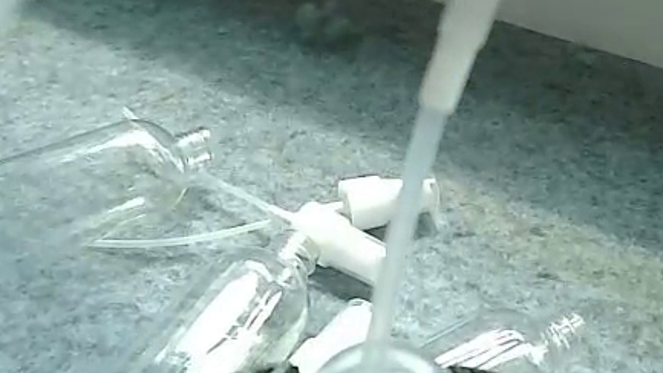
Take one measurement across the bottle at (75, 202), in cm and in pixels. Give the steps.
True size ≈ 4.3 cm
Edges: (52, 144), (90, 239)
Apparent size = √((90 − 52)² + (239 − 144)²) = 102 px
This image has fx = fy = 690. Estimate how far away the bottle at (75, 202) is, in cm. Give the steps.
Distance = focal length × true size / apparent size = 690 × 4.3 / 102 = 29.1 cm
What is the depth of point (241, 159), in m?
0.33
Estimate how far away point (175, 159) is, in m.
0.28
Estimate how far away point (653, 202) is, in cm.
33.6
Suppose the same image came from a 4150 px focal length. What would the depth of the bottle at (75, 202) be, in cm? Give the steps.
Distance = focal length × true size / apparent size = 4150 × 4.3 / 102 = 175.0 cm
